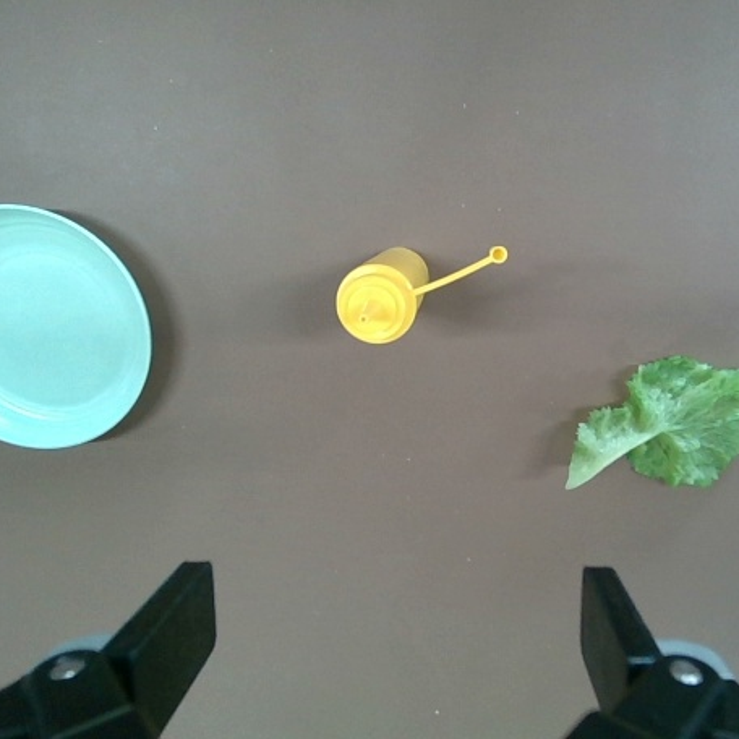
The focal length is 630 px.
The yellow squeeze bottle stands 14.9 centimeters high.
